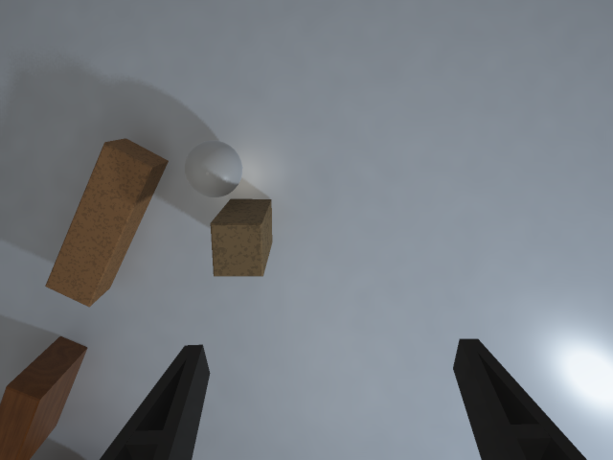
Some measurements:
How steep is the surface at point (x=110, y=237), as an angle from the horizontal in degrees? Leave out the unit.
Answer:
0
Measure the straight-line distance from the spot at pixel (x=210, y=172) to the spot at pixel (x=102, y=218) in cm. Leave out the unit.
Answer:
7
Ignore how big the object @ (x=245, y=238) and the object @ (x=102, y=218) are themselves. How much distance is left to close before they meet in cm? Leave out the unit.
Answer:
4
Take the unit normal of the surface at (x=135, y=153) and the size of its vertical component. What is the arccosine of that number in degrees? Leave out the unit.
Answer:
89
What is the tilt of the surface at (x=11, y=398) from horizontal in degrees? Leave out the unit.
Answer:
0
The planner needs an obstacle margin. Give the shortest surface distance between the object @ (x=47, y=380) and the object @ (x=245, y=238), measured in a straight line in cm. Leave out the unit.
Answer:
13
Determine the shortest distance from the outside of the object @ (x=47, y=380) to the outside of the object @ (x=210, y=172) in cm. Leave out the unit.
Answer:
14
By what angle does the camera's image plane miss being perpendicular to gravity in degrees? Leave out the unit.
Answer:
16
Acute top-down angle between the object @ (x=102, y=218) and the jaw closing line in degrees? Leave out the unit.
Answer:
59
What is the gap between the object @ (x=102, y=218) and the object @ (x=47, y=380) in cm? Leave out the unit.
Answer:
5
